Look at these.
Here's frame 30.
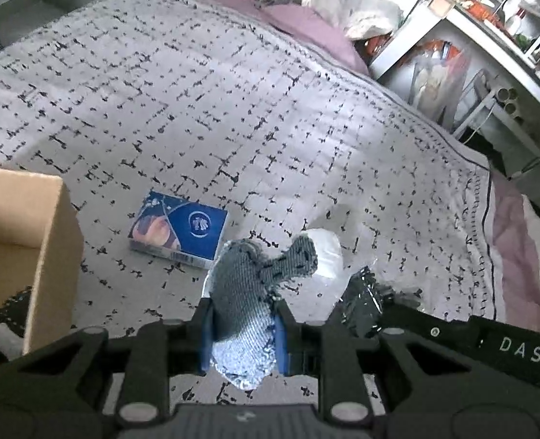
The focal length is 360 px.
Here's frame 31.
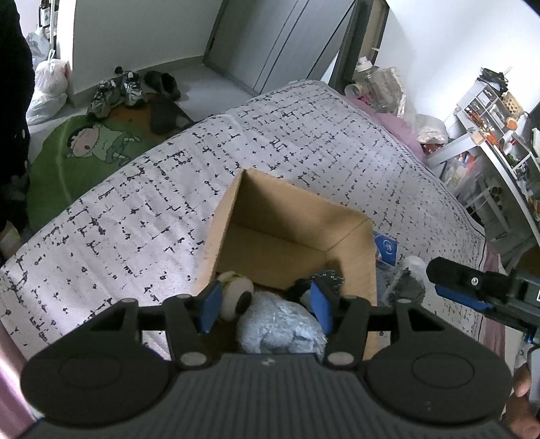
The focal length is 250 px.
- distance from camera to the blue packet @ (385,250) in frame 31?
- 352mm
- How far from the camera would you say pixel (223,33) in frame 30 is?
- 516mm
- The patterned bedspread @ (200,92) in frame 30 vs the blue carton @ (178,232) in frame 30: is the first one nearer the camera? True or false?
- false
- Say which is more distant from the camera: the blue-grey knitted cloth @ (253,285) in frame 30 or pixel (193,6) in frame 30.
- pixel (193,6) in frame 30
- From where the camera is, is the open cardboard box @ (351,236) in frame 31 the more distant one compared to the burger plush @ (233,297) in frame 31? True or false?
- true
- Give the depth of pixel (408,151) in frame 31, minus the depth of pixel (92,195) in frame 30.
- 357mm
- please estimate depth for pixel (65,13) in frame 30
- 1168mm
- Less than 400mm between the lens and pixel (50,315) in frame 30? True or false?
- true
